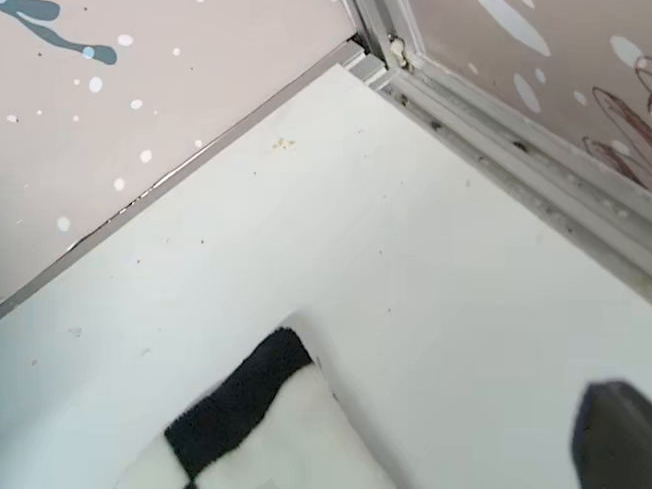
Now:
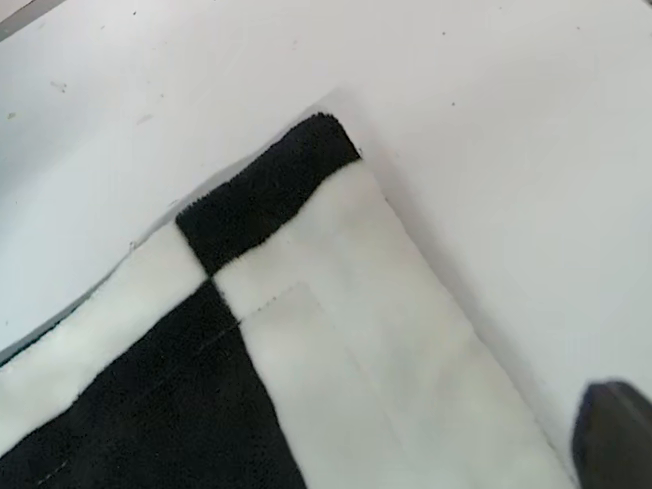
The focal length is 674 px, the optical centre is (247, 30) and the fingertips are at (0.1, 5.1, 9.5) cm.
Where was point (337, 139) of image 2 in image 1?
[295, 348]
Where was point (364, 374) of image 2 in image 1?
out of view
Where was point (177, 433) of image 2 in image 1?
out of view
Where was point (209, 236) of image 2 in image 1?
[191, 444]
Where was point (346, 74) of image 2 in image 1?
[305, 296]
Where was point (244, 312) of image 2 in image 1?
out of view
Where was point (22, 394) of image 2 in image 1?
out of view
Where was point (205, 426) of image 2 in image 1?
out of view
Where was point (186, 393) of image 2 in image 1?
out of view
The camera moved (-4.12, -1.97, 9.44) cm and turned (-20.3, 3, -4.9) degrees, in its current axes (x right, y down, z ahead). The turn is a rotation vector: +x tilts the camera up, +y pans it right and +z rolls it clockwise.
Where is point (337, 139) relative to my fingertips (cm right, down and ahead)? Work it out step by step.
Same point in image 1: (295, 348)
Lens distortion: small
Without the rotation = (295, 348) rotated by (20.3, -3, 4.9) degrees = (241, 90)
Disparity in x = 241 - 337 = -96 px
Pixels from centre = 241 - 247 = -6 px
Depth = (focal length * move right - pixels from centre * move ahead) / disparity = (674 * (-4.12) - (-6) * 9.44) / (-96) = (-2776.88 - (-56.64)) / (-96) = -2720.24 / (-96) = 28.3 cm
Right of the camera: about 3.8 cm
Down from the camera: about 4.3 cm
Offset = (right, down, depth) - fingertips = (3.8, 4.3, 28.3) - (0.1, 5.1, 9.5) = (3.7, -0.8, 18.8) cm
Between the fingers? no
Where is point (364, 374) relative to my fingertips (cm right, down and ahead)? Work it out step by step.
Same point in image 1: out of view, so can't triangulate
Depth by eye: about 24.0 cm
Right of the camera: about 4.2 cm
Down from the camera: about 11.4 cm
Offset = (right, down, depth) - fingertips = (4.2, 11.4, 24.0) - (0.1, 5.1, 9.5) = (4.1, 6.3, 14.5) cm
Between the fingers? no
